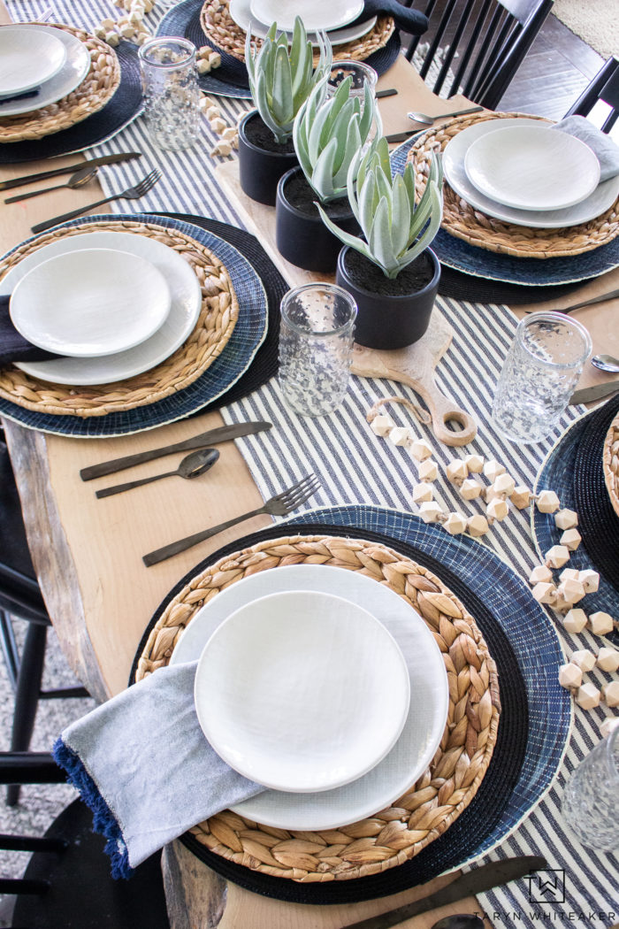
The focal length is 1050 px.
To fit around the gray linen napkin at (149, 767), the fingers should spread 0.178 metres.
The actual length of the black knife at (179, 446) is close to 0.223 metres.
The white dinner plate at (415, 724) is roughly 0.223 metres across.
